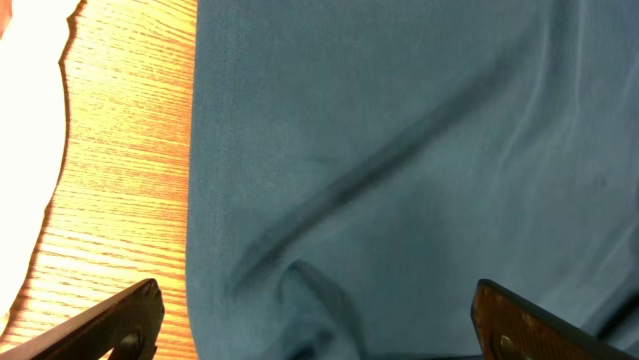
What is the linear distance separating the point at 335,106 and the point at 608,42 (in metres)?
0.230

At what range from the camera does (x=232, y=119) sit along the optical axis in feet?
0.631

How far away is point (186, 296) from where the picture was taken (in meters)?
0.211

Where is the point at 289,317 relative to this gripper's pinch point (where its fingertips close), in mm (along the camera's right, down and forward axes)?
(-21, 65, 139)

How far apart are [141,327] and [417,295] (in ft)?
0.734

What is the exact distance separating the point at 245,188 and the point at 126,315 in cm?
12.9

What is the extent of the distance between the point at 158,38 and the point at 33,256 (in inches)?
5.57

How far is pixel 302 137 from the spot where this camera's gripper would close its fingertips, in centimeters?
12.7

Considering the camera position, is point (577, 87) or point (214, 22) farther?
point (577, 87)

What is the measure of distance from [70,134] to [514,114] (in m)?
0.293

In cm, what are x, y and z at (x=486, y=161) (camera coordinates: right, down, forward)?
(12.8, -1.5, 24.8)

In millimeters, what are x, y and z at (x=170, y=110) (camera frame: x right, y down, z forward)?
(-85, -40, 182)

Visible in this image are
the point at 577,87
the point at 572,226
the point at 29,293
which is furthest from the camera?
the point at 572,226

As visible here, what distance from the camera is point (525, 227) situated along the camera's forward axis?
27.5cm

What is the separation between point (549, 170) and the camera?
26.7 centimetres

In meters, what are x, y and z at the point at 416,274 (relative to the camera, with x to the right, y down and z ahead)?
(0.077, 0.074, 0.256)

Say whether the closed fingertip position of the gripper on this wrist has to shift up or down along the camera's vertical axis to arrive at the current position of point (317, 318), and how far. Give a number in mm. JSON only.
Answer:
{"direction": "down", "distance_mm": 69}

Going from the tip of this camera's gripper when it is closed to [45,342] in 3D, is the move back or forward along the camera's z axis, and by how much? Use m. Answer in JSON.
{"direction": "back", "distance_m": 0.036}

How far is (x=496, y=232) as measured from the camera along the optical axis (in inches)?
10.53

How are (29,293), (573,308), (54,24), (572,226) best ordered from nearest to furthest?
(54,24), (29,293), (572,226), (573,308)

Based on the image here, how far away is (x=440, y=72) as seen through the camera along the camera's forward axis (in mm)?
221

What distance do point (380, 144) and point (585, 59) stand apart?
0.183 m

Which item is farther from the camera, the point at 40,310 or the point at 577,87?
the point at 577,87

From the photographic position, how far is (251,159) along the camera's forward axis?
0.201 metres

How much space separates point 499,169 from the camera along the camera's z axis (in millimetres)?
253

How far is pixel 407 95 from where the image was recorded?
21.8 centimetres

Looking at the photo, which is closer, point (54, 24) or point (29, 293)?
point (54, 24)
